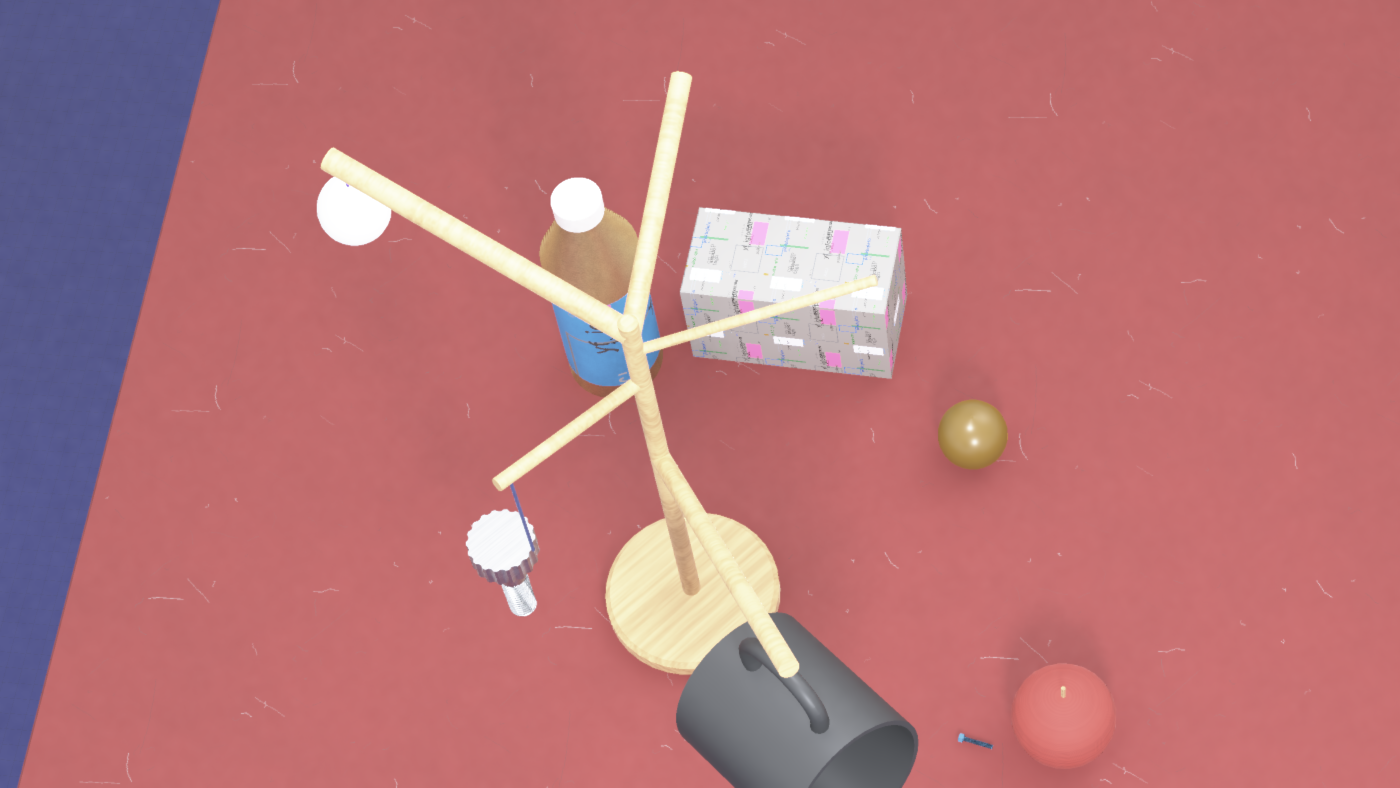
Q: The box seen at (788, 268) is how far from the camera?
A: 1.89 metres
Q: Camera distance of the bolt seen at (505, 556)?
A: 1.68 metres
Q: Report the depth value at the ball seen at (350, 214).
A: 1.63 metres
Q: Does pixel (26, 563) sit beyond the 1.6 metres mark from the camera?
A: yes
